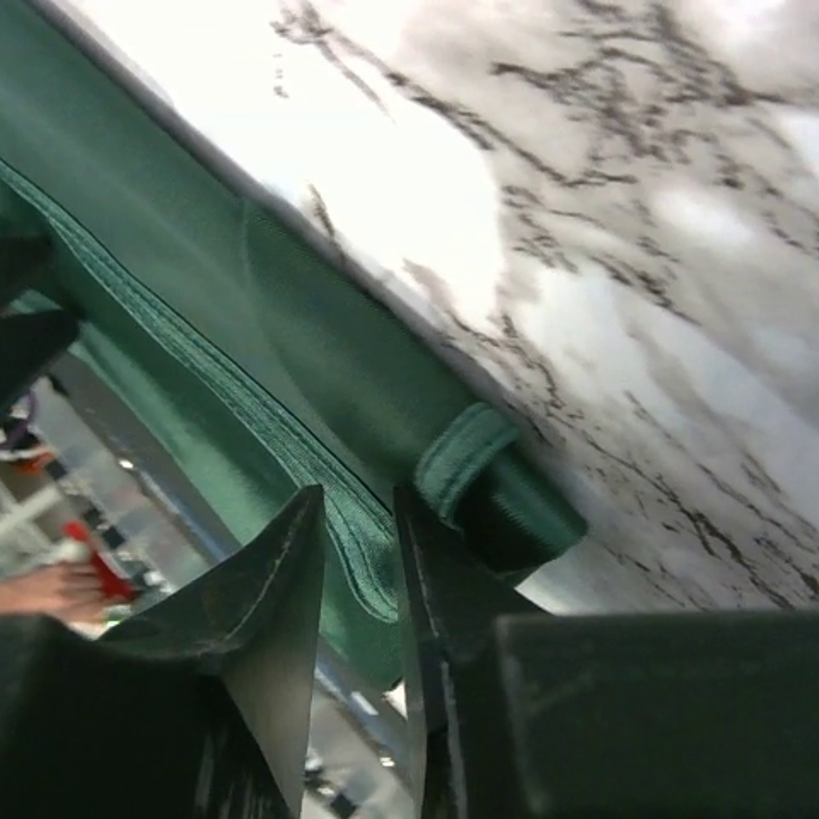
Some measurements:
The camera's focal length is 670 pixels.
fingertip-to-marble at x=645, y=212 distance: 95 mm.
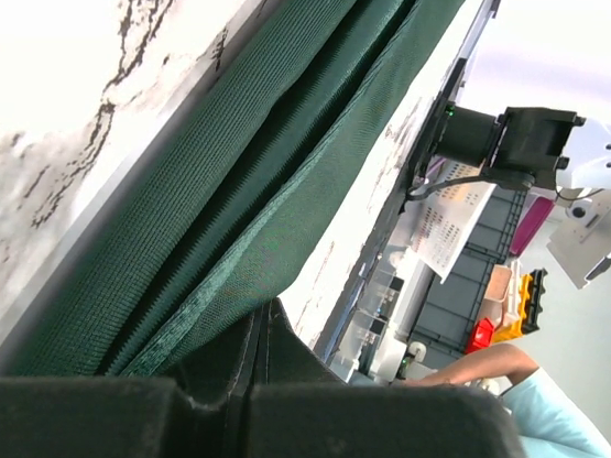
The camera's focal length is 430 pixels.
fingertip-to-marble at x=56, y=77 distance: 105 mm.
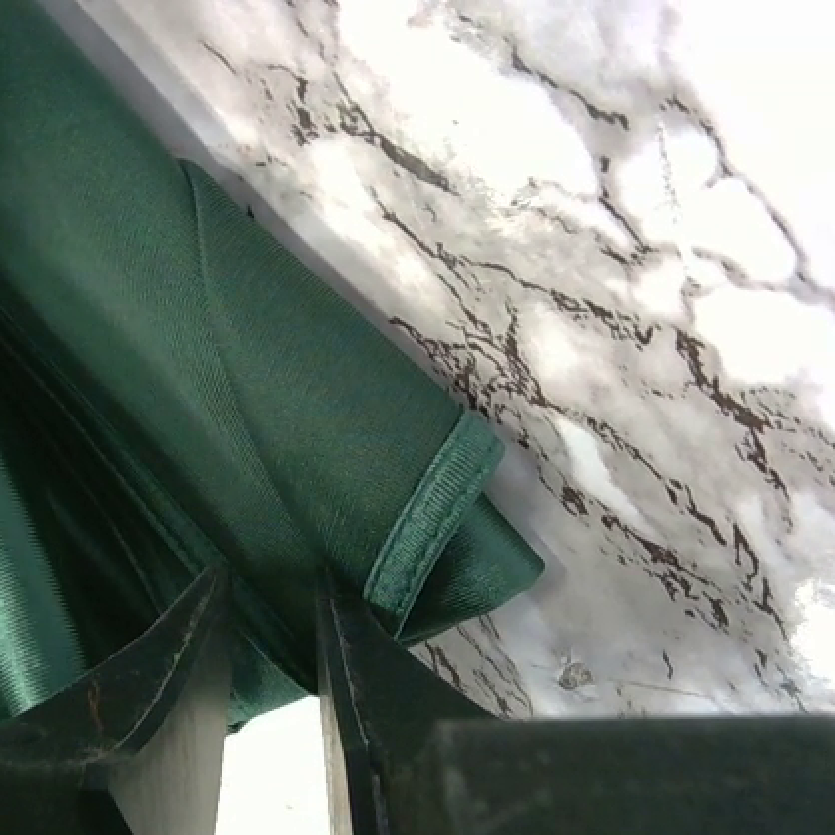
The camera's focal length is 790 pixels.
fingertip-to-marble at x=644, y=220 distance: 88 mm.
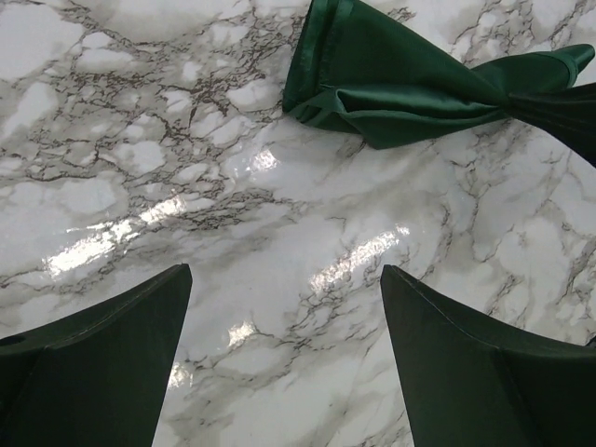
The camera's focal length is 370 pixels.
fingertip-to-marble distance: 156 mm.
